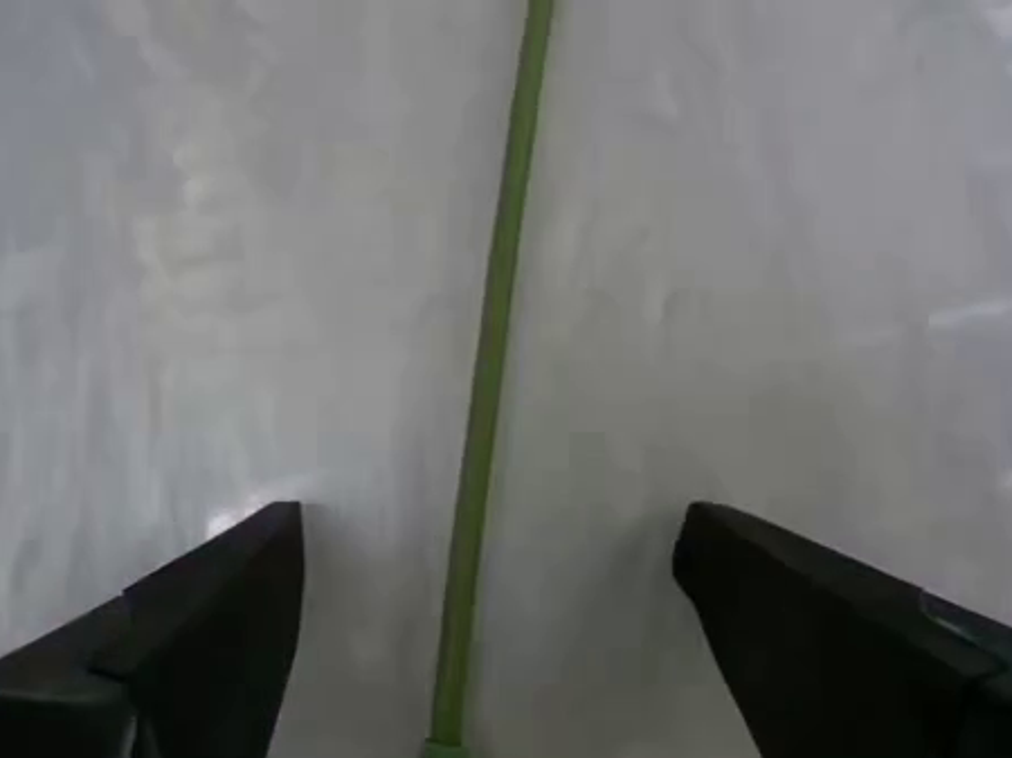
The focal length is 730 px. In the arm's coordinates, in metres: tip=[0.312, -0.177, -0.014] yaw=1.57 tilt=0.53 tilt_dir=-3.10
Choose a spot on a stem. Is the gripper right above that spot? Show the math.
Stem: at (486, 428)
Where the gripper would land: (499, 538)
Gap right in the picture ≈ -0.002 m
Gap up in the picture ≈ 0.017 m
Picture right, in the arm's axes = (cos(yaw), sin(yaw)) = (cos(1.57), sin(1.57)) = (0.001, 1.000)
Picture up, in the arm's axes = (-sin(yaw), cos(yaw)) = (-1.000, 0.001)
Move = gap right × picture right + gap up × picture up = -0.002 × (0.001, 1.000) + 0.017 × (-1.000, 0.001) = (-0.017, -0.002) m
Target = tip + move = (0.312, -0.177) + (-0.017, -0.002) = (0.295, -0.179) m
Distance to move = √((-0.017)² + (-0.002)²) = 0.017 m
Lined up (within 0.02 m)? 0.017 < 0.02, so yes
